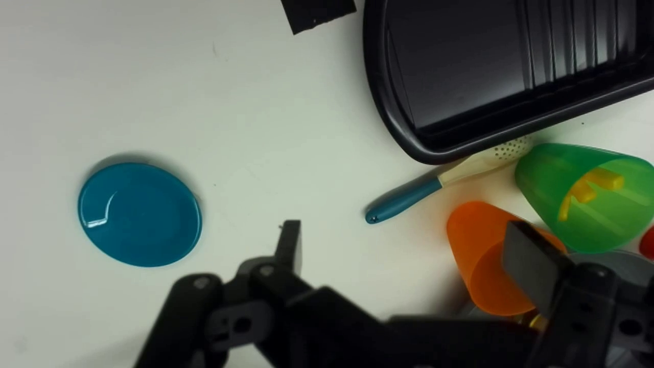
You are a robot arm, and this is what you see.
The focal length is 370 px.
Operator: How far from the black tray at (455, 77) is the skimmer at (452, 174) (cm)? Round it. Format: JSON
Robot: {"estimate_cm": 8}
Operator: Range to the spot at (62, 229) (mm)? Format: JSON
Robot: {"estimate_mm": 323}
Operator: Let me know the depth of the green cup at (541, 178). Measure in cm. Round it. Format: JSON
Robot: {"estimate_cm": 30}
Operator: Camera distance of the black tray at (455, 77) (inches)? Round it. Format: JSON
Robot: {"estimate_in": 12}
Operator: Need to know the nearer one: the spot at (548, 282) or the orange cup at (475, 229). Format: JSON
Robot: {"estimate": "spot at (548, 282)"}
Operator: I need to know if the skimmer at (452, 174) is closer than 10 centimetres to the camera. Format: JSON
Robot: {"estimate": false}
